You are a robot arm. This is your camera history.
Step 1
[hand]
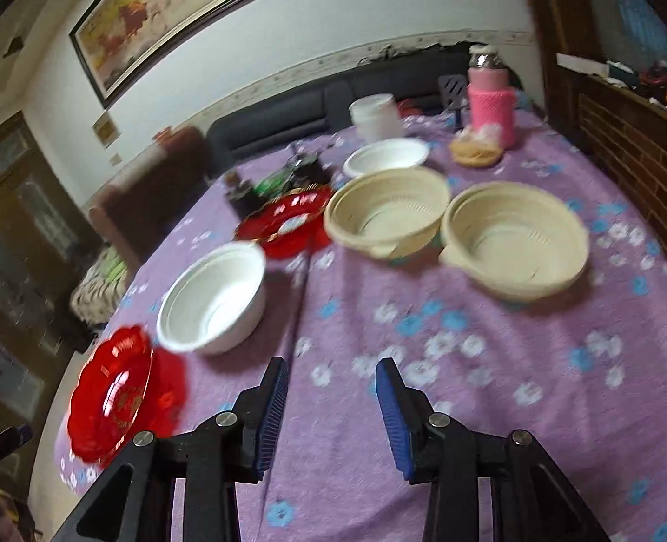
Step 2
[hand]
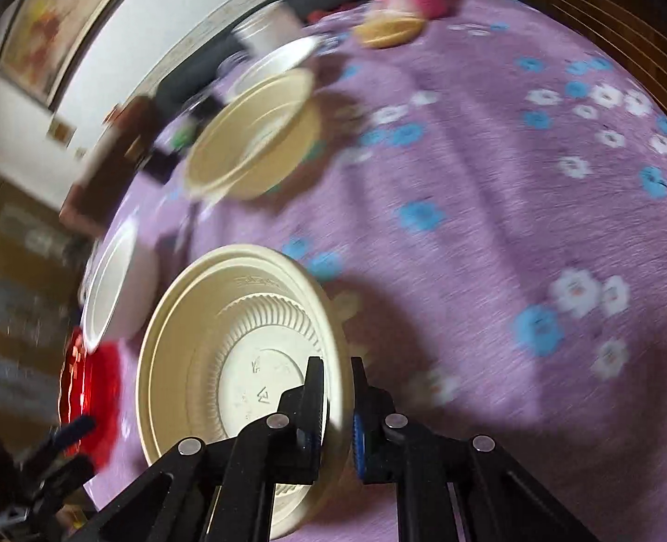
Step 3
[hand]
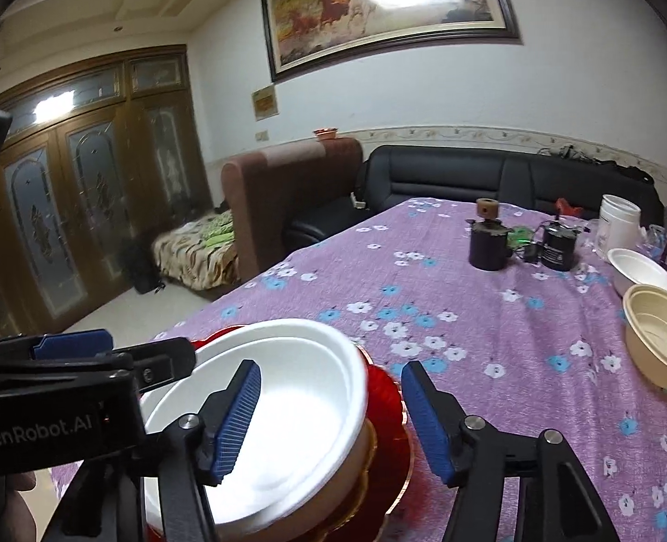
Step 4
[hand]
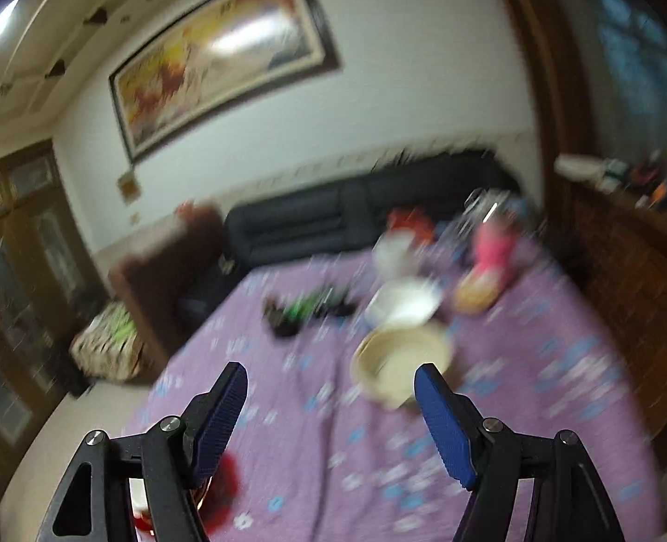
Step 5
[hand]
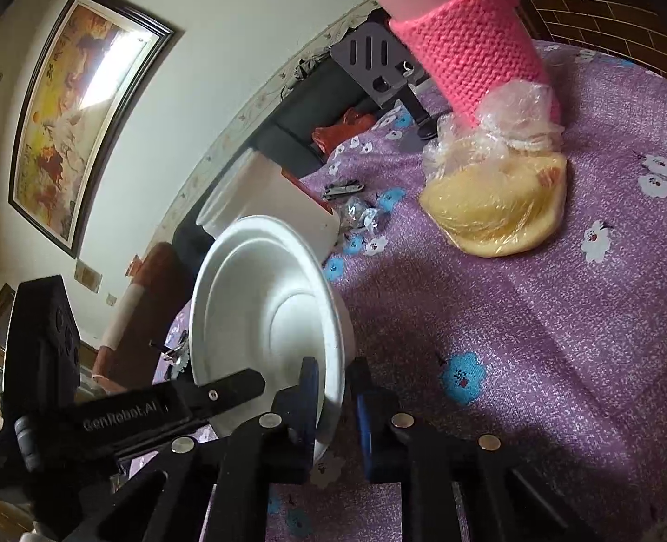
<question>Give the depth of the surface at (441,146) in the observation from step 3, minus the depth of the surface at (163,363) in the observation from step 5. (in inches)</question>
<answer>41.1 inches</answer>
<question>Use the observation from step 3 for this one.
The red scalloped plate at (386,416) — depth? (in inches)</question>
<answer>5.5 inches</answer>
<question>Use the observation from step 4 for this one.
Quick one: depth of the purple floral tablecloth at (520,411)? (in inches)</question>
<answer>11.5 inches</answer>
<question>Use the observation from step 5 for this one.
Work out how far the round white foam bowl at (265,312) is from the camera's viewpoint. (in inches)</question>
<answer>6.1 inches</answer>
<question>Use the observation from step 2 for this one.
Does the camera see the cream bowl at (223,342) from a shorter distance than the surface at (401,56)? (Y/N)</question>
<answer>Y</answer>
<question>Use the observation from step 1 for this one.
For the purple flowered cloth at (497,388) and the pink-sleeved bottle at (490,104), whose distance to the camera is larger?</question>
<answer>the pink-sleeved bottle</answer>
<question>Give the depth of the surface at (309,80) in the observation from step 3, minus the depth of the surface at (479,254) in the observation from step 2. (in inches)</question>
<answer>66.8 inches</answer>
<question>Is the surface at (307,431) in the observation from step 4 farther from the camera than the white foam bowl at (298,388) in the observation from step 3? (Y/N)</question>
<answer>Y</answer>
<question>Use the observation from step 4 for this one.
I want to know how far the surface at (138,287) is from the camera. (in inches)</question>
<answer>49.1 inches</answer>
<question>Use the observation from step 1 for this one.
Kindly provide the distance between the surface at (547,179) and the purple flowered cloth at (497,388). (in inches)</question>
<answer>12.3 inches</answer>
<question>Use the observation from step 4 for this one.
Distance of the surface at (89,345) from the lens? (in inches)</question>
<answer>65.8 inches</answer>
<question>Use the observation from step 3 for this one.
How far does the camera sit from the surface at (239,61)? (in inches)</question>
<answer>81.6 inches</answer>
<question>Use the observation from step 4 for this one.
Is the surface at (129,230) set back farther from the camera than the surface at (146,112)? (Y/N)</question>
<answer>Y</answer>
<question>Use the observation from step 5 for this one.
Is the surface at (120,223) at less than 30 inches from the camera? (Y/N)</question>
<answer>N</answer>
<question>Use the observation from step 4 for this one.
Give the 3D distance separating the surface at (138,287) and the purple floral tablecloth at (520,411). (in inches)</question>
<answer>63.1 inches</answer>
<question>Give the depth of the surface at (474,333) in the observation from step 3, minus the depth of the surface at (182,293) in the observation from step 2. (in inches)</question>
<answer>3.5 inches</answer>
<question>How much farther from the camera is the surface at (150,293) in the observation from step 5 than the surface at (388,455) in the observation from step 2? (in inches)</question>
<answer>51.0 inches</answer>
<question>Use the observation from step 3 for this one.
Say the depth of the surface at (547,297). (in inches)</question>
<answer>10.6 inches</answer>
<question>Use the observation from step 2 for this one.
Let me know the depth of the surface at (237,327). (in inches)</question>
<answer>6.5 inches</answer>
